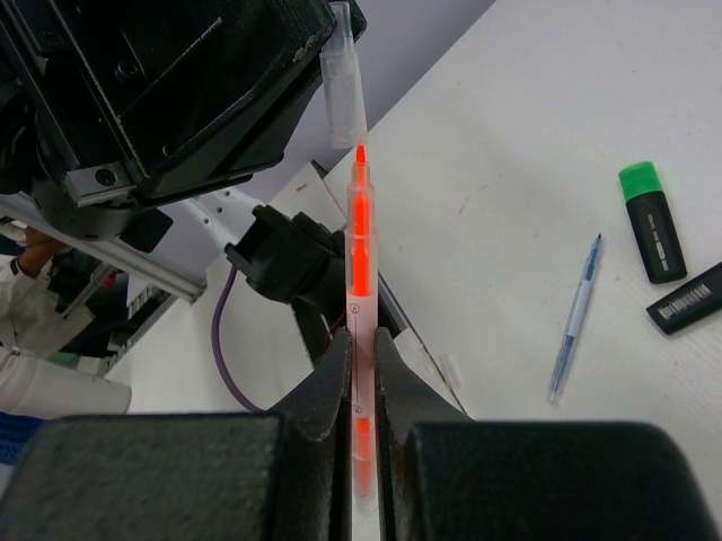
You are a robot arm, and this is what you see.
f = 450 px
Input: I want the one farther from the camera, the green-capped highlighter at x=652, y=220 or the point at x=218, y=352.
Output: The point at x=218, y=352.
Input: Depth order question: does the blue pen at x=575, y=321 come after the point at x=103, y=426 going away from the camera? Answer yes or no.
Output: Yes.
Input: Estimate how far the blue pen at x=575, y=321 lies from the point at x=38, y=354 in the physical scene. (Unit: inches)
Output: 64.8 inches.
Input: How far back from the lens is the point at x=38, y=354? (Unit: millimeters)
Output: 1416 millimeters.
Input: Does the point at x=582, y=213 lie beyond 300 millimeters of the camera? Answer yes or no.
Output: Yes.
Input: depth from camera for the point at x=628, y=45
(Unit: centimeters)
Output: 44.0 centimeters.
